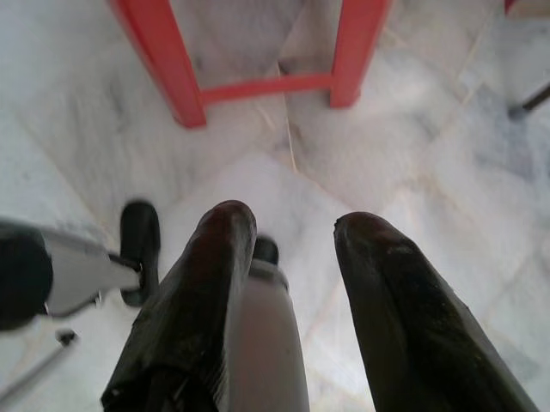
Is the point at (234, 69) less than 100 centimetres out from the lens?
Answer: Yes
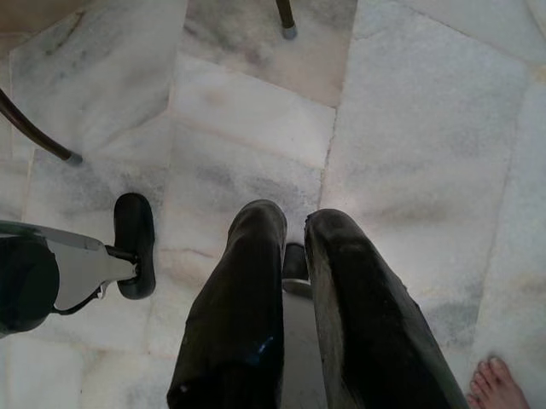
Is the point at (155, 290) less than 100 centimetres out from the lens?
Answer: Yes
